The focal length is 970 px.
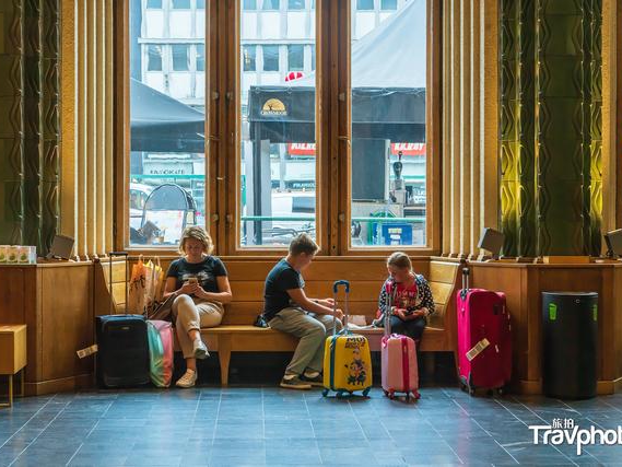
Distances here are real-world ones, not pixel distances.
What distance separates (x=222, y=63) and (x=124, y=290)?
2067mm

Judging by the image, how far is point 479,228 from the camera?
24.9 ft

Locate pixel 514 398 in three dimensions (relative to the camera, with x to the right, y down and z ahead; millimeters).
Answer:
(1377, 1118, 6580)

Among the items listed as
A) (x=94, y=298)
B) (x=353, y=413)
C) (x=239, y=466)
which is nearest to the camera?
(x=239, y=466)

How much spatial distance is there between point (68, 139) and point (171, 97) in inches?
46.9

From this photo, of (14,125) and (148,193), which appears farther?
(148,193)

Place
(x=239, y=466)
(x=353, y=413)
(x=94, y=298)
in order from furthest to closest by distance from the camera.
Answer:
1. (x=94, y=298)
2. (x=353, y=413)
3. (x=239, y=466)

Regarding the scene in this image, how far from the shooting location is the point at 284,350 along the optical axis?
24.3 feet

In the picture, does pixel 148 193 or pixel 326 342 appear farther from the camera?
pixel 148 193

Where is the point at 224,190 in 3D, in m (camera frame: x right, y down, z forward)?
(-0.73, -0.36, 8.21)

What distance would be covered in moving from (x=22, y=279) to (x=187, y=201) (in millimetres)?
1924

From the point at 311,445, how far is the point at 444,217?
11.2 feet

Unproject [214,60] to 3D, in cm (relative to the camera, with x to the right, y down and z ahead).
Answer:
(-81, -146, 822)

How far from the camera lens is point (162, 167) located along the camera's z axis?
8.25m

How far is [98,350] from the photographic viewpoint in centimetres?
699

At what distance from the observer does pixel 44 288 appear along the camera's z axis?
6779 mm

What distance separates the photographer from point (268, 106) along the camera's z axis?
8268 mm

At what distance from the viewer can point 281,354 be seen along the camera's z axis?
316 inches

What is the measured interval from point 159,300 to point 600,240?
11.1 feet

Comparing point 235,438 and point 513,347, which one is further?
point 513,347

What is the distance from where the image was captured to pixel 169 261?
26.4ft

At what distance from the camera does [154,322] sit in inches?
284

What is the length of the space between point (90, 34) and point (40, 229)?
167 centimetres
